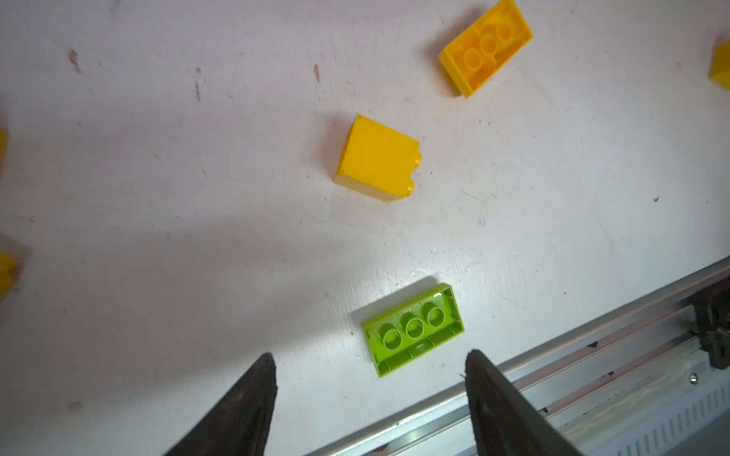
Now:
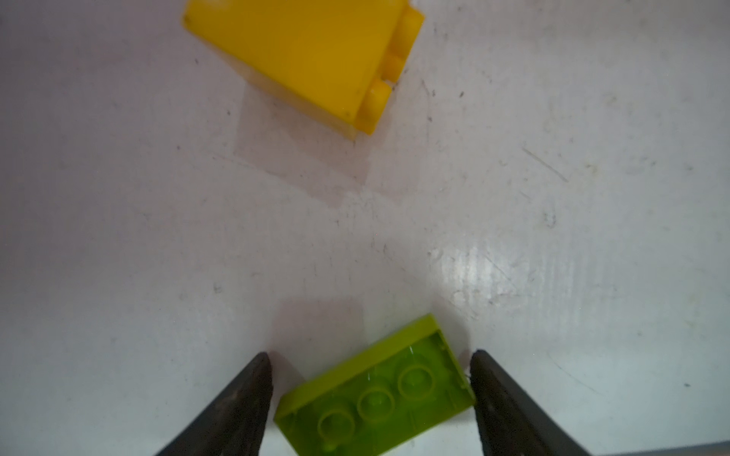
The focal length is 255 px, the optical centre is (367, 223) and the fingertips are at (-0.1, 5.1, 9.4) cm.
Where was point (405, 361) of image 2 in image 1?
[431, 304]
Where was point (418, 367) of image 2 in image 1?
[437, 308]
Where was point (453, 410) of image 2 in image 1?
[453, 334]
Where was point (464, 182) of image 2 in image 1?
[440, 212]
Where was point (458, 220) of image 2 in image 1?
[441, 231]
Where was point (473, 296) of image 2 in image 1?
[456, 269]
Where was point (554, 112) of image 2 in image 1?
[472, 174]
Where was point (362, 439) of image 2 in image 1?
[407, 348]
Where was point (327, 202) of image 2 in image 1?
[378, 234]
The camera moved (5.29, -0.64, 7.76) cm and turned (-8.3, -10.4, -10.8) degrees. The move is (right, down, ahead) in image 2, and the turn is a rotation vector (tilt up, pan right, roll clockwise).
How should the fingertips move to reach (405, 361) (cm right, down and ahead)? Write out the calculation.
Match in image 1: (431, 304)
Lens distortion: small
Corrected for the turn = (431, 304) rotated by (8.3, 10.4, 10.8) degrees = (466, 283)
Parallax in y = 283 - 361 = -78 px
Pixels from centre = 283 - 223 = 60 px
Depth = (focal length * move down - pixels from centre * move ahead) / parallax = (255 * (-0.64) - 60 * 7.76) / (-78) = (-163.2 - 465.6) / (-78) = -628.8 / (-78) = 8.1 cm
Right of the camera ≈ 1.2 cm
Down from the camera ≈ 4.1 cm
Offset = (right, down, depth) - fingertips = (1.2, 4.1, 8.1) - (-0.1, 5.1, 9.4) = (1.3, -1.0, -1.3) cm
If I closed now, would that point be between the fingertips? maybe
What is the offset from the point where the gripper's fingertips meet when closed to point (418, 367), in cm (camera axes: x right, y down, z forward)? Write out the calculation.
Match in image 1: (437, 308)
Lens distortion: small
Corrected for the turn = (437, 308) rotated by (8.3, 10.4, 10.8) degrees = (471, 289)
Parallax in y = 289 - 367 = -78 px
Pixels from centre = 289 - 223 = 66 px
Depth = (focal length * move down - pixels from centre * move ahead) / parallax = (255 * (-0.64) - 66 * 7.76) / (-78) = (-163.2 - 512.16) / (-78) = -675.36 / (-78) = 8.7 cm
Right of the camera ≈ 1.7 cm
Down from the camera ≈ 4.6 cm
Offset = (right, down, depth) - fingertips = (1.7, 4.6, 8.7) - (-0.1, 5.1, 9.4) = (1.8, -0.5, -0.7) cm
If I closed now, would that point be between the fingertips? yes
